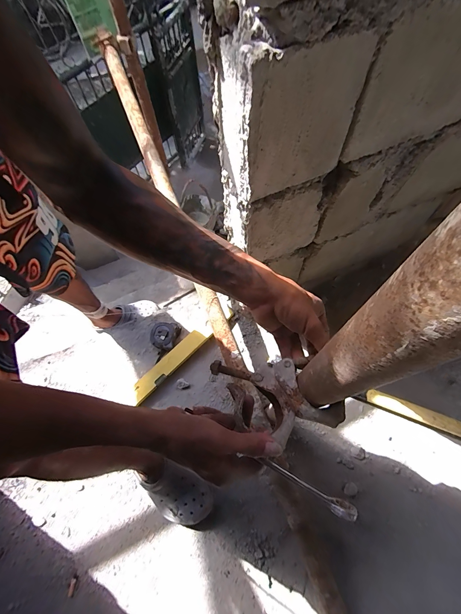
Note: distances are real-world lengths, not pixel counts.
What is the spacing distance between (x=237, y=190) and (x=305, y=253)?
299mm

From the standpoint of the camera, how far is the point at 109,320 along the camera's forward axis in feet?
3.600

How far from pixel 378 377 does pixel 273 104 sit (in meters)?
0.327

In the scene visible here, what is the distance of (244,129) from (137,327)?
708 millimetres

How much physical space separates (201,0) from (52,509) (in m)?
1.030

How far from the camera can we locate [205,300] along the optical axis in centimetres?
75.9

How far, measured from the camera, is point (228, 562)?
66.2cm

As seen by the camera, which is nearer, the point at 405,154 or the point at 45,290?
the point at 405,154

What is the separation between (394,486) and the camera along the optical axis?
0.708 metres

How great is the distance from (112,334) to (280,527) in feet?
2.313

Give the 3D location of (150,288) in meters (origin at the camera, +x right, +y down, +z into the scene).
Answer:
(-0.351, -0.079, 1.241)

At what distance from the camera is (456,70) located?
0.399m

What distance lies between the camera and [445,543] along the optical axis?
0.654 meters

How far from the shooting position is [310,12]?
0.897ft

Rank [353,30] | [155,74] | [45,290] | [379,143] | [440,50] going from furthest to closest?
[155,74], [45,290], [379,143], [440,50], [353,30]

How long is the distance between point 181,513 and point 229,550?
14.4 cm

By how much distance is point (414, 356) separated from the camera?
0.443 feet

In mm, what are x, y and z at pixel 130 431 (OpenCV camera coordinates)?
(-103, 129, 294)

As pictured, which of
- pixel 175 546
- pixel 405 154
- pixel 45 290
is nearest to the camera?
pixel 405 154

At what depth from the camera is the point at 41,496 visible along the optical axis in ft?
2.397

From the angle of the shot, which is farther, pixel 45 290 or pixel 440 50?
pixel 45 290

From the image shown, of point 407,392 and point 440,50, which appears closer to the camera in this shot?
point 440,50

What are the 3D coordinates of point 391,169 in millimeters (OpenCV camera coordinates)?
(303, -259, 537)
